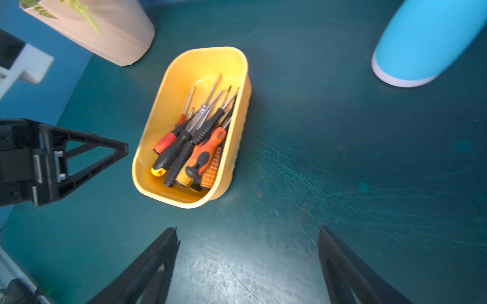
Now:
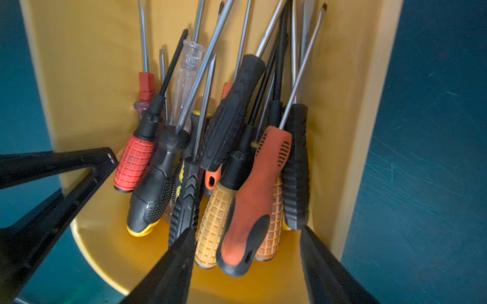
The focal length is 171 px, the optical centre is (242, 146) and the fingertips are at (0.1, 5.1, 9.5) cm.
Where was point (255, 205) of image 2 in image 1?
[205, 150]
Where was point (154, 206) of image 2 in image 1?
[167, 160]
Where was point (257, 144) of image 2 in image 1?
[212, 133]
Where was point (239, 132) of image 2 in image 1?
[209, 131]
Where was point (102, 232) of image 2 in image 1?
[143, 171]
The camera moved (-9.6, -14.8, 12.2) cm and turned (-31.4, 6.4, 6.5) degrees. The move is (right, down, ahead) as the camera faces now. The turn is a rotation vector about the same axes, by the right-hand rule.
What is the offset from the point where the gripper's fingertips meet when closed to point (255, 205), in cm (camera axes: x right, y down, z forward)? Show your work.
Match in image 1: (205, 150)
Lens distortion: small
With the camera's turn undone = (205, 150) rotated by (31.4, -6.4, -6.5) degrees = (171, 52)
Disparity in y = 52 − 205 = -153 px
Pixels from centre = 52 − 146 = -94 px
Depth = (focal length × move down − pixels from centre × move ahead) / disparity = (171 × (-14.8) − (-94) × 12.2) / (-153) = (-2530.8 − (-1146.8)) / (-153) = -1384 / (-153) = 9.0 cm
Right of the camera ≈ 0.7 cm
Down from the camera ≈ 2.9 cm
From the fingertips = (right, down, depth) − fingertips = (0.7, 2.9, 9.0) − (0.1, 5.1, 9.5) = (0.6, -2.2, -0.5) cm
Would closing now pinch that exact spot? no
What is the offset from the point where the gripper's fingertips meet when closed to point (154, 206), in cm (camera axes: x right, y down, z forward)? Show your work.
Match in image 1: (167, 160)
Lens distortion: small
With the camera's turn undone = (167, 160) rotated by (31.4, -6.4, -6.5) degrees = (130, 70)
Disparity in y = 70 − 206 = -136 px
Pixels from centre = 70 − 146 = -76 px
Depth = (focal length × move down − pixels from centre × move ahead) / disparity = (171 × (-14.8) − (-76) × 12.2) / (-136) = (-2530.8 − (-927.2)) / (-136) = -1603.6 / (-136) = 11.8 cm
Right of the camera ≈ -6.1 cm
Down from the camera ≈ 3.9 cm
From the fingertips = (right, down, depth) − fingertips = (-6.1, 3.9, 11.8) − (0.1, 5.1, 9.5) = (-6.2, -1.2, 2.3) cm
Would closing now pinch that exact spot? no
